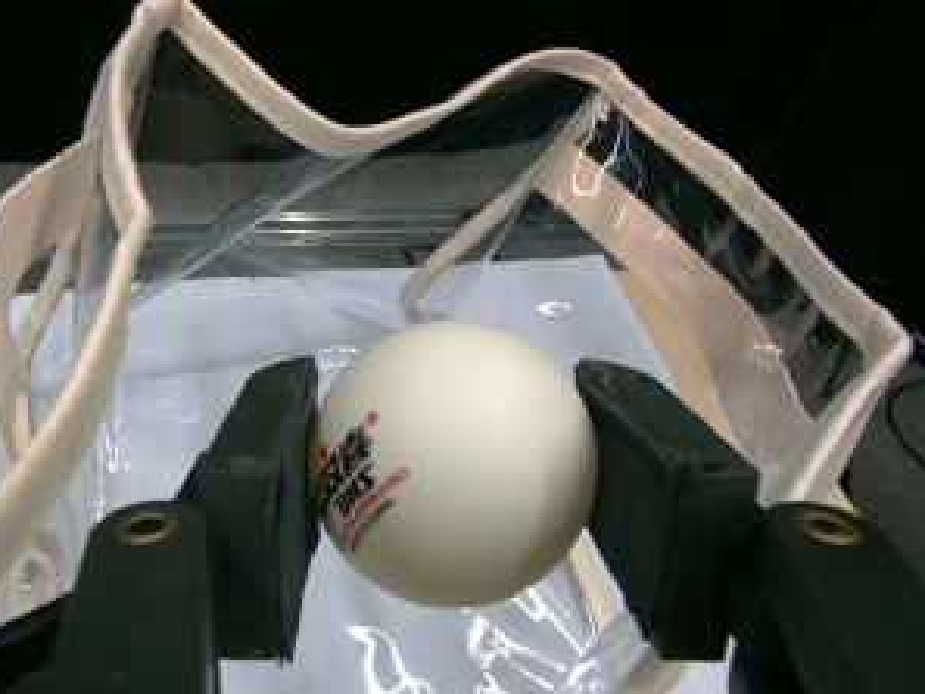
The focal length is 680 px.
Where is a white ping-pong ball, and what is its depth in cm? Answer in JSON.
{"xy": [456, 459], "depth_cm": 8.1}
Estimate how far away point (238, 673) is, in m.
0.28
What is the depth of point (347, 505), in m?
0.09
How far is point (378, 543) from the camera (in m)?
0.08
